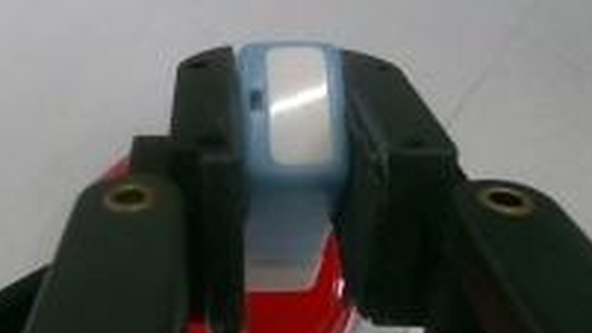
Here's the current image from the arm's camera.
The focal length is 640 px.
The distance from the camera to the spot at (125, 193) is 7.9 centimetres.
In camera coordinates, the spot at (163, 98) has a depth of 20.6 centimetres.
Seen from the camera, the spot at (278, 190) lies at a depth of 9.7 centimetres.
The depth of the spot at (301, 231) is 10.6 centimetres.
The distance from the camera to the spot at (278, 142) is 9.7 centimetres.
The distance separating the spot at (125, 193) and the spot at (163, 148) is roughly 1.4 centimetres.
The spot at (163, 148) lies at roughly 9.1 centimetres from the camera.
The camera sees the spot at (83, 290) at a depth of 6.1 centimetres.
